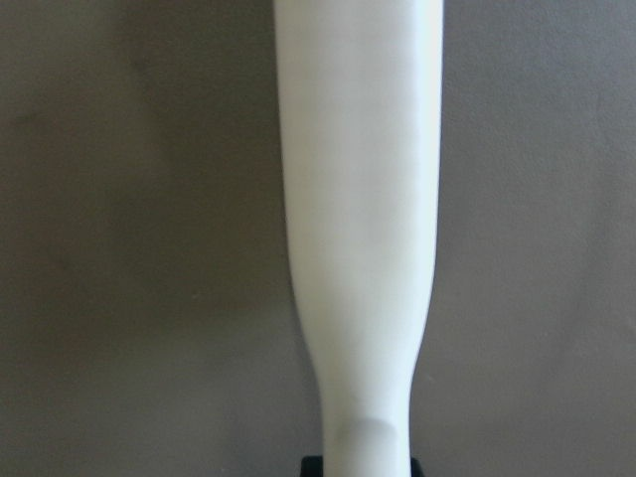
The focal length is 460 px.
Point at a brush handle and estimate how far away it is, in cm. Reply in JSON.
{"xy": [361, 60], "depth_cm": 10.2}
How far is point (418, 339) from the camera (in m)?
0.12
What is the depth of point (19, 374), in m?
0.20
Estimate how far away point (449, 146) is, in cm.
17.8
